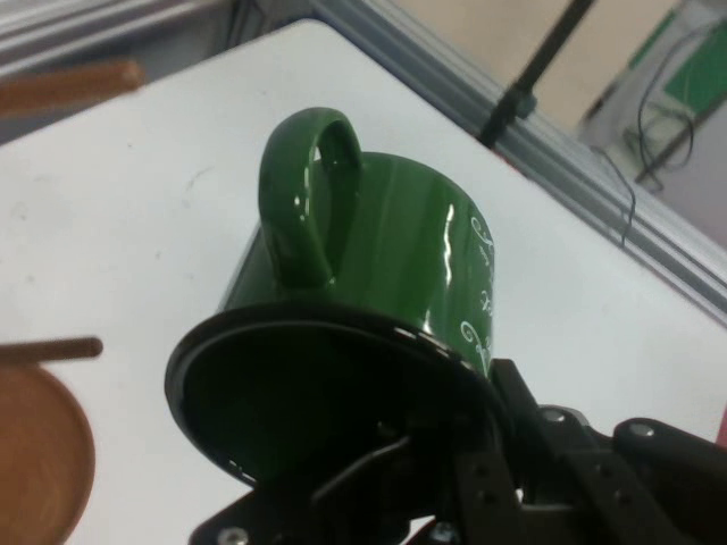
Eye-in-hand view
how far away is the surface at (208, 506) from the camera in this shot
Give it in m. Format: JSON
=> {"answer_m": 0.413}
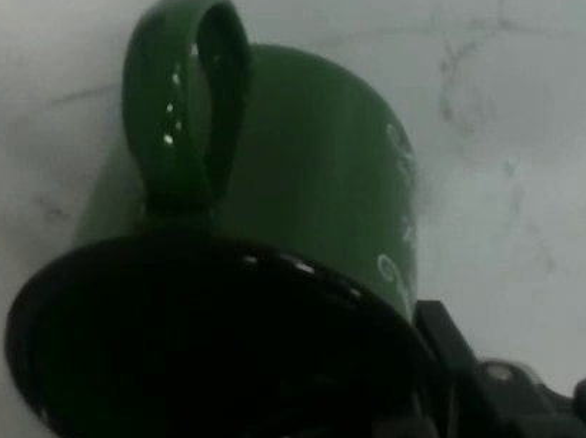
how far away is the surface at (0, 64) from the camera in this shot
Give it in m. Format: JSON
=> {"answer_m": 0.247}
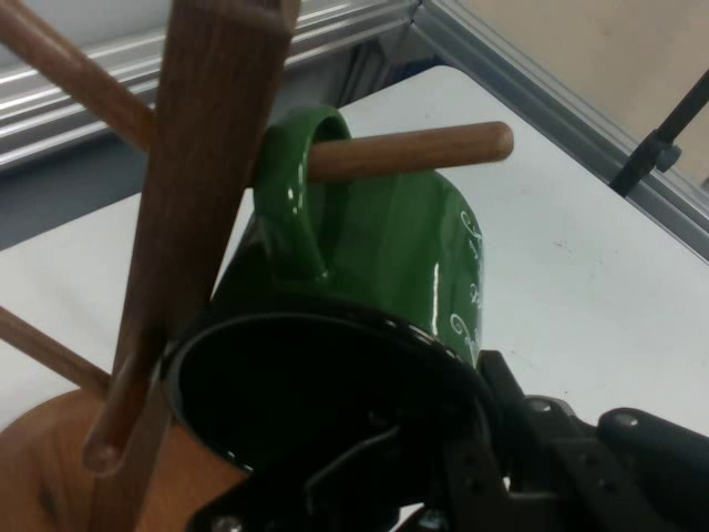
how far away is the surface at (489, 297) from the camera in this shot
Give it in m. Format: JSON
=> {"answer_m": 0.556}
